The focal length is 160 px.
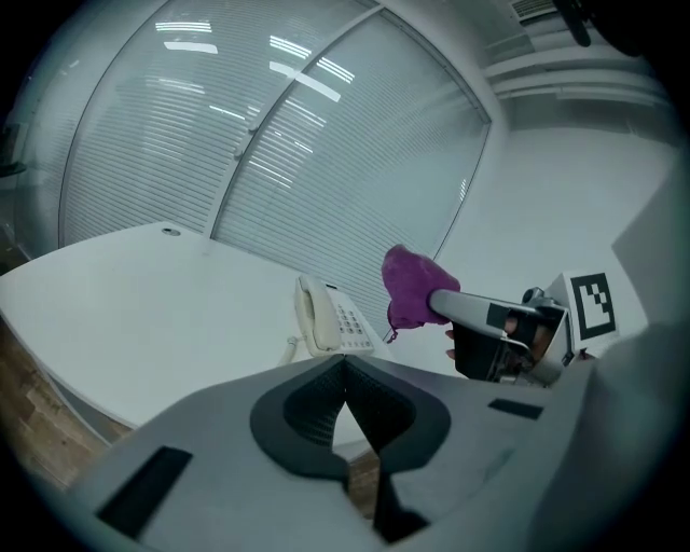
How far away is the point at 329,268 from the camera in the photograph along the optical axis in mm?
754

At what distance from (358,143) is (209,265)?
0.71 metres

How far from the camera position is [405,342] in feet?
3.18

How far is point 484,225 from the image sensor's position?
77.4 cm

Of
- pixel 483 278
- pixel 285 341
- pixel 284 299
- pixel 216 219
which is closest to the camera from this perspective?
pixel 285 341

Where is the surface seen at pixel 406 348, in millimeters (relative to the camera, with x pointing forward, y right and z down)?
(951, 399, 470)

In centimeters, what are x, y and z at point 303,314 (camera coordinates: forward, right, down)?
(32.5, -8.4, 8.0)

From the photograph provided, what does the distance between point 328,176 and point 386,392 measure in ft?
2.33

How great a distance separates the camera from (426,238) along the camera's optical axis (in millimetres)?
878

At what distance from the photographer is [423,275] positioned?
0.16 meters

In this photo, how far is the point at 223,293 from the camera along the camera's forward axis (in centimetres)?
30.1

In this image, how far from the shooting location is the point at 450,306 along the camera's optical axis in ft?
0.46

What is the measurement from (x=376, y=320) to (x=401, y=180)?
0.80 metres

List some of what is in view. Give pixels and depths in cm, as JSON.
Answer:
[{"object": "telephone", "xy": [328, 317], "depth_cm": 30.4}]

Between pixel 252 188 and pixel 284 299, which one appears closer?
pixel 284 299

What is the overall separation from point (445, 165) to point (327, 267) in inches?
35.09

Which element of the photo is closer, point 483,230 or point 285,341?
point 285,341

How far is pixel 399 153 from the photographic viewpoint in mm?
645
